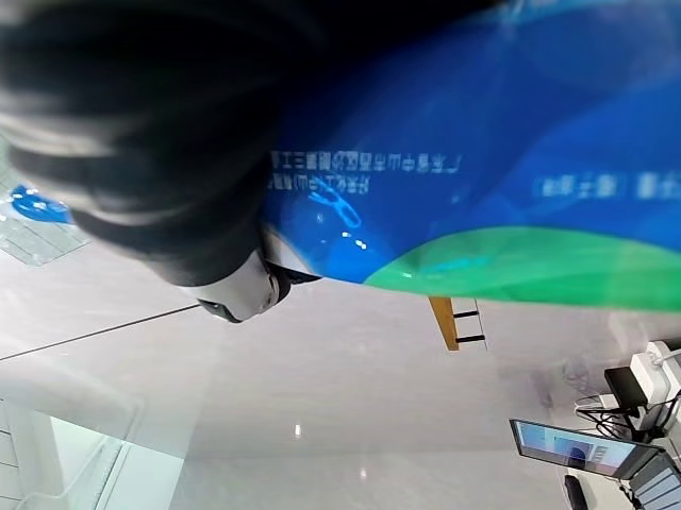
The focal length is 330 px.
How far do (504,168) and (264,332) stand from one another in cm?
57.4

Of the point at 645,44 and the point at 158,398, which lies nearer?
the point at 645,44

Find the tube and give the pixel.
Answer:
[479,181]

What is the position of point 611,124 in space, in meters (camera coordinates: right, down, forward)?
(0.041, -0.021, 0.047)

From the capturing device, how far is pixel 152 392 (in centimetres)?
86.3

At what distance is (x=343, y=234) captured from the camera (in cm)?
8.9

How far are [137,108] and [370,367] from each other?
70.5 cm

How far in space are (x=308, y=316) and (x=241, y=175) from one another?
500mm

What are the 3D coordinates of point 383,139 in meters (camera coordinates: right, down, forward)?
(0.014, -0.031, 0.078)

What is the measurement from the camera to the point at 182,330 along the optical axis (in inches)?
24.20

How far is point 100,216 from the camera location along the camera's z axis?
0.232 ft

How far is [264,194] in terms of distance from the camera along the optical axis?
0.263 feet

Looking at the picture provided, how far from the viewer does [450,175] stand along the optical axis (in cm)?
7.4

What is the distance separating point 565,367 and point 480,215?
31.19 inches

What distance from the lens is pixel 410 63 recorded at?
0.221 feet

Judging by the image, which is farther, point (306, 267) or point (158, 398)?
point (158, 398)

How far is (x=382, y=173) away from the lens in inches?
3.20

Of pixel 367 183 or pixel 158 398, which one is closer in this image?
pixel 367 183
